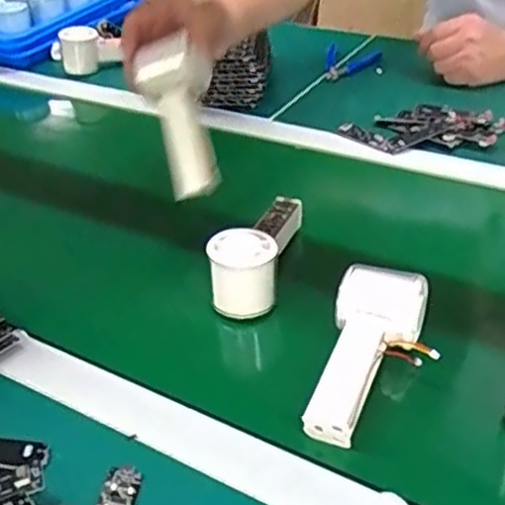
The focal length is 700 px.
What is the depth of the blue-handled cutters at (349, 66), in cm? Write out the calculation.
Edges: (326, 52), (381, 58)
True span: about 8.1 cm
Apparent span = sqrt((381 - 326)^2 + (58 - 52)^2) = 55 px
Depth = focal length * true span / apparent span = 700 * 8.1 / 55 = 103.1 cm
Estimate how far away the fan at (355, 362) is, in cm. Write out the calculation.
Edges: (400, 270), (348, 448)
True span: about 13.5 cm
Apparent span = sqrt((400 - 348)^2 + (448 - 270)^2) = 185 px
Depth = focal length * true span / apparent span = 700 * 13.5 / 185 = 51.1 cm
